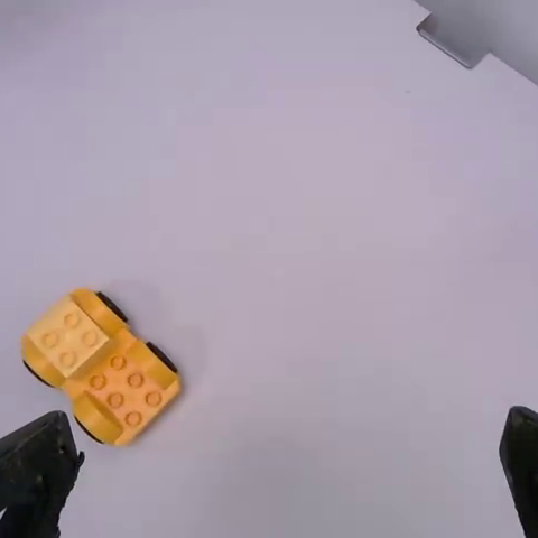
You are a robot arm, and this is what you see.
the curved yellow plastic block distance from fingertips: 198 mm.
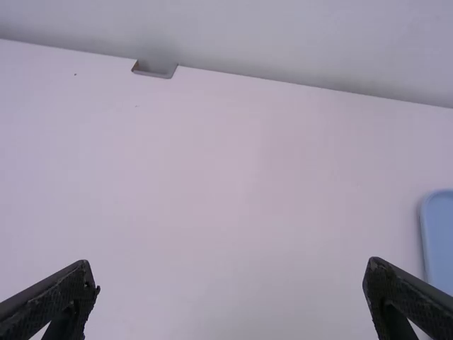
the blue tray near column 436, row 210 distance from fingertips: 293 mm.
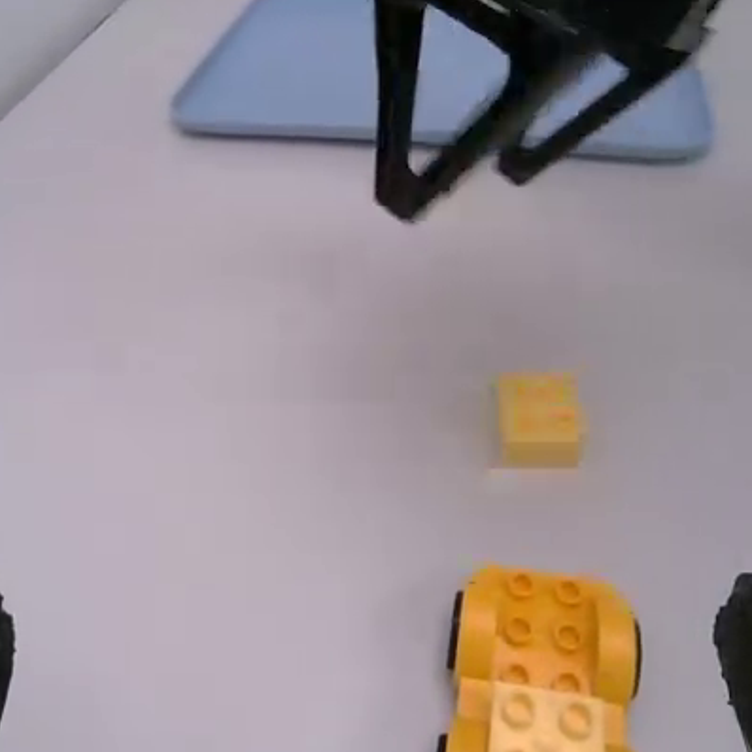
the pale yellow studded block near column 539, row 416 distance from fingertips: 228 mm.
